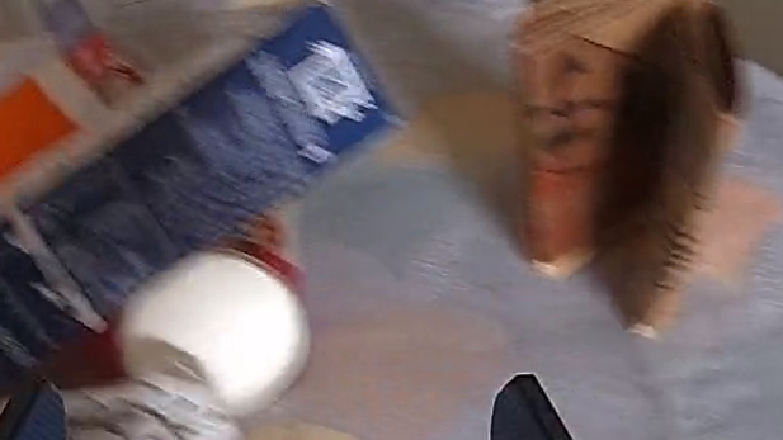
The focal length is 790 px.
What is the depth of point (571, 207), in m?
0.205
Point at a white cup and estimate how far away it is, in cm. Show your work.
Pixel: (222, 337)
Edge pixels: (198, 378), (246, 254)
Size in the image = √((246 - 198)² + (378 - 254)²) = 133 px
Real size ≈ 3.6 cm
Depth = focal length × real size / size in the image = 790 × 3.6 / 133 = 21.4 cm
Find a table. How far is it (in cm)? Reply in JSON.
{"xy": [668, 391], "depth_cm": 17.9}
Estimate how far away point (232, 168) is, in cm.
19.1
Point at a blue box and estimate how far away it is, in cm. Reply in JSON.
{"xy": [157, 187], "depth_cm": 18.6}
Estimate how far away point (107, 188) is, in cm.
18.2
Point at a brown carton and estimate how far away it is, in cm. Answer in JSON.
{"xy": [618, 138], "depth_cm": 18.8}
